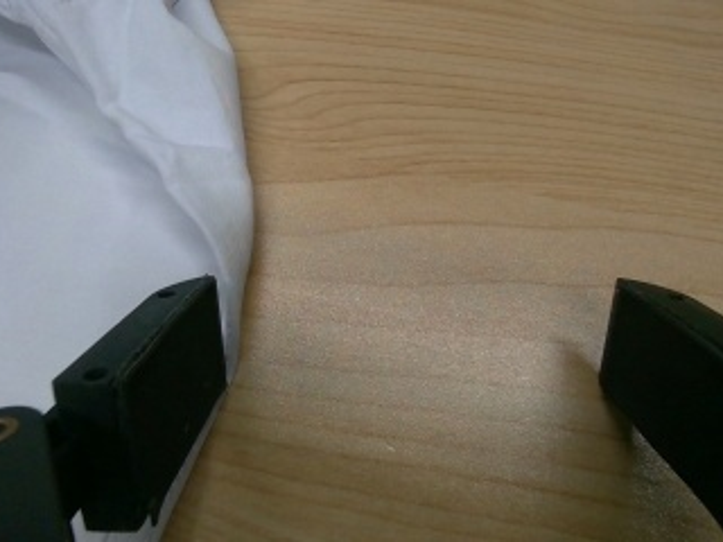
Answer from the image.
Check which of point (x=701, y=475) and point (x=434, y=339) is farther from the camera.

point (x=434, y=339)

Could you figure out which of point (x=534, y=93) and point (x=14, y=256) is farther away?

point (x=534, y=93)

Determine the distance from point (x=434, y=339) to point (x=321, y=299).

27 mm

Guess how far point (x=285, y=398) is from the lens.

100 mm

